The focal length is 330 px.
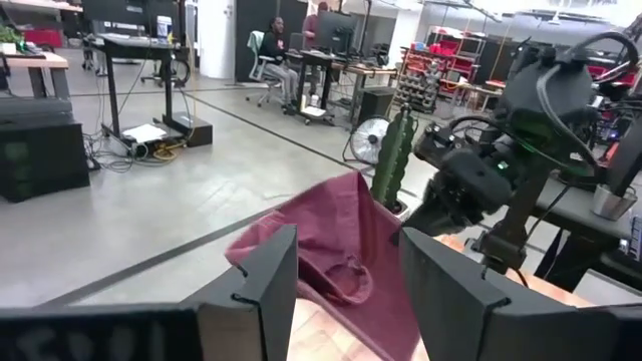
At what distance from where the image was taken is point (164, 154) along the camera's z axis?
3.02 m

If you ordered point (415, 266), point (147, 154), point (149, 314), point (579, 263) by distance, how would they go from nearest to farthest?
point (149, 314), point (415, 266), point (579, 263), point (147, 154)

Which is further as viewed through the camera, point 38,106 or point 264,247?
point 38,106

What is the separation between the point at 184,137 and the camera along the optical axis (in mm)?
3172

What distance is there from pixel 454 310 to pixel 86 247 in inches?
89.02

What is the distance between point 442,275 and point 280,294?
38 mm

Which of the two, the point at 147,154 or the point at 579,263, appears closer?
the point at 579,263

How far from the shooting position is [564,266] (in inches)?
38.64

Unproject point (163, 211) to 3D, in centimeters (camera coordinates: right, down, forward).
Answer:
(-112.9, 19.0, 226.9)

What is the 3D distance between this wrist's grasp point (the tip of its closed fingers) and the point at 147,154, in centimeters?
324.3

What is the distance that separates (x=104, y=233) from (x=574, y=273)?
2.31 metres

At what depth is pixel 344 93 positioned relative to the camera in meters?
4.71

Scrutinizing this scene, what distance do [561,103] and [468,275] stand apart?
321mm

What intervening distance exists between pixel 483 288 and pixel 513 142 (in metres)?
0.32

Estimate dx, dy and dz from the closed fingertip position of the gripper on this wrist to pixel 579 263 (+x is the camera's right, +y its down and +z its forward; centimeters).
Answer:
(75.0, 21.7, 84.6)

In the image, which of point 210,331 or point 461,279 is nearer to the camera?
point 210,331

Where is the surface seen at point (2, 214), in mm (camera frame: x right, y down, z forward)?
(-1907, 179, 1910)

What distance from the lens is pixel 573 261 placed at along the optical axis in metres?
0.96

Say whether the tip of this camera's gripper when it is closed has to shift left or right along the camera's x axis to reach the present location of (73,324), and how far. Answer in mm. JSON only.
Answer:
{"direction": "left", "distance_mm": 38}

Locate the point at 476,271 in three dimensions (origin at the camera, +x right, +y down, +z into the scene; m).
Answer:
(0.035, 0.020, 0.073)

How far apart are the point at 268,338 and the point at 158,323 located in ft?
0.12

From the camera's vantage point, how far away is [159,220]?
2.17 meters

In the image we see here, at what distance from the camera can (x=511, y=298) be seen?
61 mm

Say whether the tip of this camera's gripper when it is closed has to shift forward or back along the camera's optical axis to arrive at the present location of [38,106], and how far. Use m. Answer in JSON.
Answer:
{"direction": "forward", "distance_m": 1.905}

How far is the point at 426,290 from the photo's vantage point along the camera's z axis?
0.08m

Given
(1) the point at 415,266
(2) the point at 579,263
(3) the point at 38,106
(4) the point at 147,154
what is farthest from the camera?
(4) the point at 147,154

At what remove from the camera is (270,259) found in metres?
0.08
